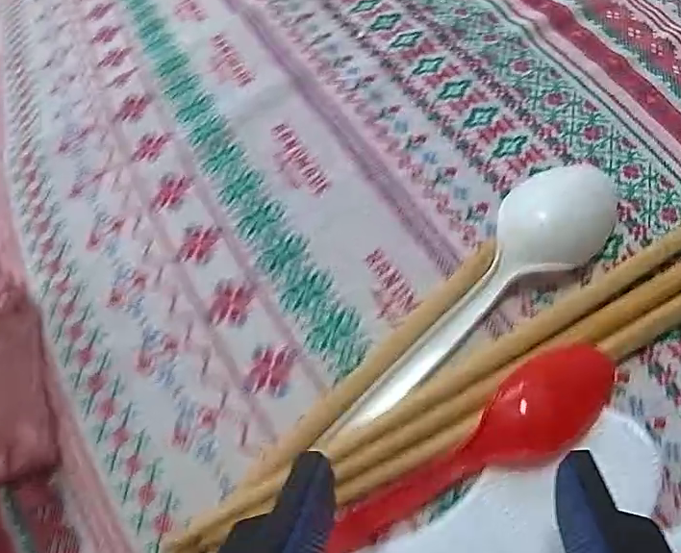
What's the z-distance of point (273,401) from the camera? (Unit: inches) About 7.3in.
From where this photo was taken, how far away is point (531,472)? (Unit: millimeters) About 162mm.
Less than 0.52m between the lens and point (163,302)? Yes.
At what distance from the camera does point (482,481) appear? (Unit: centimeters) About 16.4cm.
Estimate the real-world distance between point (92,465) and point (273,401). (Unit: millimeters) About 70mm.
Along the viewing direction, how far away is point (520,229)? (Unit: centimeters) About 18.4cm.
